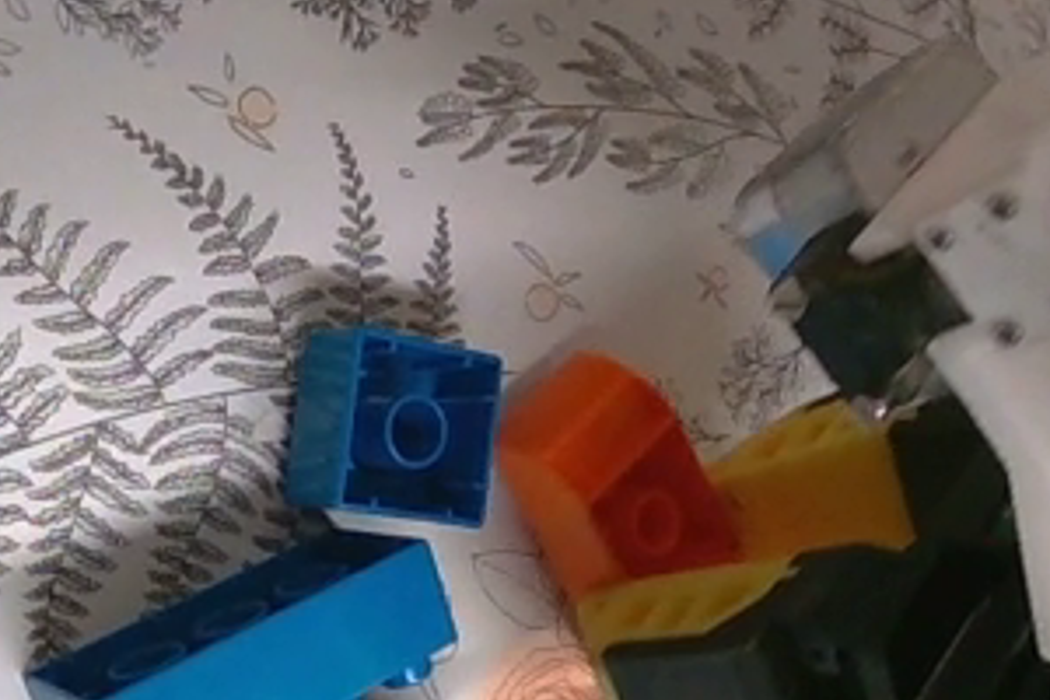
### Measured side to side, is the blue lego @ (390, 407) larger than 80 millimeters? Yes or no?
no

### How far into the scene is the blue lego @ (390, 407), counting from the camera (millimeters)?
239 millimeters

